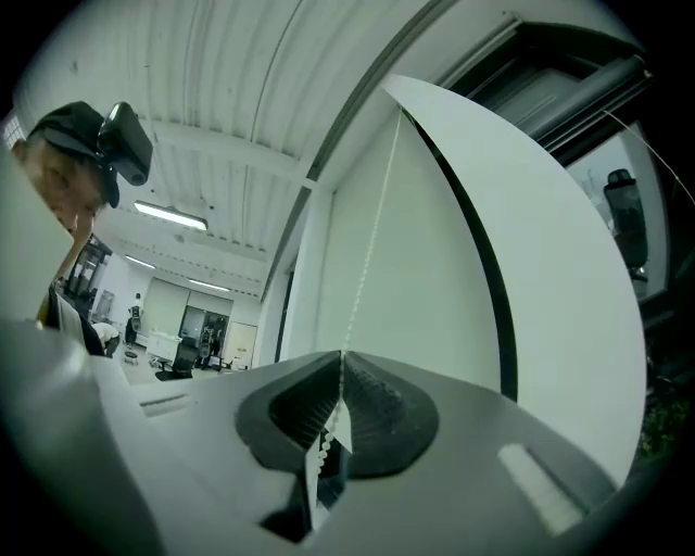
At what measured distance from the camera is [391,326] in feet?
1.194

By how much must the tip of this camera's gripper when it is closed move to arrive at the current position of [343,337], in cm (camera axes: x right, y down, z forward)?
(-0.3, 16.4, 42.7)

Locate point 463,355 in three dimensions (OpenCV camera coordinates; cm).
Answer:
(18.3, 13.0, 21.0)

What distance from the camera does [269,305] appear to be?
218.1cm

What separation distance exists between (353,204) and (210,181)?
67.30 inches

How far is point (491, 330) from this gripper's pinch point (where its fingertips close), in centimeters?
23.6

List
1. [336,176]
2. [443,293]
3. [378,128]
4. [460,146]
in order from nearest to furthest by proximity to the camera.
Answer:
[460,146] < [443,293] < [378,128] < [336,176]

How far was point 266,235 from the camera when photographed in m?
2.166

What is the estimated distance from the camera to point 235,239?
225.2 cm

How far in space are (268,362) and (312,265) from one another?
1.787m

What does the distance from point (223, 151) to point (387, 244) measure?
1.465 meters

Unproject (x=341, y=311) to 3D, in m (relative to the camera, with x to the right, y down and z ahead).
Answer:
(-0.019, 0.141, 0.599)

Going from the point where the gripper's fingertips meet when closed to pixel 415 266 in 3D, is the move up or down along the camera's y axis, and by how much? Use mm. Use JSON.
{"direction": "up", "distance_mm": 68}

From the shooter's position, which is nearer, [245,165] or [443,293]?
[443,293]

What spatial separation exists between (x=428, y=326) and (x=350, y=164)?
1.072 meters

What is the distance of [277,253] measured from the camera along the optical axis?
7.201ft

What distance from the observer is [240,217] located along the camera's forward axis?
6.015 feet

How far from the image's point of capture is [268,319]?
6.880 ft

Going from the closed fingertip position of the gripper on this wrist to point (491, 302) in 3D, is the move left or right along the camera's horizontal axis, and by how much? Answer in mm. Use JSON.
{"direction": "right", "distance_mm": 225}

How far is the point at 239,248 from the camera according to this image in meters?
2.385

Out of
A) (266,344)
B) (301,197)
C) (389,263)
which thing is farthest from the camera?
(266,344)

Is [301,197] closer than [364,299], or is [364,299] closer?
[364,299]

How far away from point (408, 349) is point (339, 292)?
393 mm

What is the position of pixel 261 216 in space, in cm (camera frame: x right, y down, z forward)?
(-105.2, -69.9, 183.2)

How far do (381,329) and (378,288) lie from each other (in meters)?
0.113

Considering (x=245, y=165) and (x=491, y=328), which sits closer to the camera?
(x=491, y=328)

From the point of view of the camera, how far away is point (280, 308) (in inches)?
87.85
